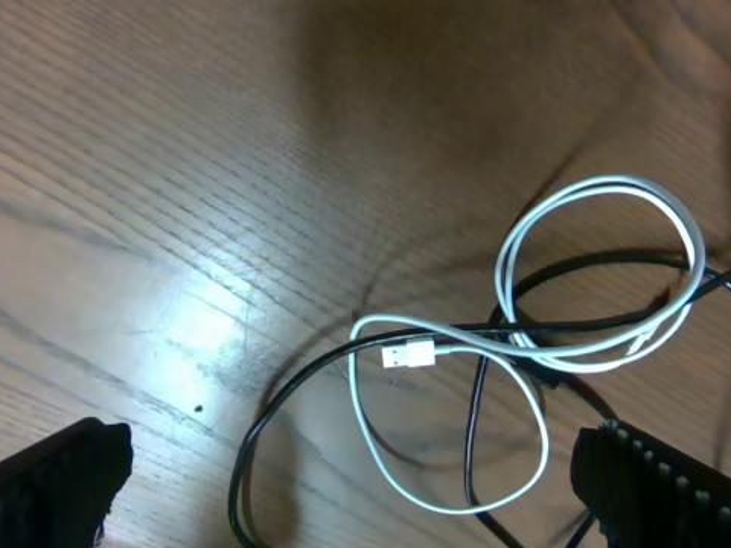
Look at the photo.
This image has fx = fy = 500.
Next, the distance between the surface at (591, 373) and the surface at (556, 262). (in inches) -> about 2.6 inches
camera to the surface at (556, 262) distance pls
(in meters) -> about 0.241 meters
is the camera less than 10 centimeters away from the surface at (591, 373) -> nope
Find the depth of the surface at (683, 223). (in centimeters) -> about 23.8 centimeters
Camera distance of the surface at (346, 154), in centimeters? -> about 21.9 centimeters
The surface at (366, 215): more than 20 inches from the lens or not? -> nope
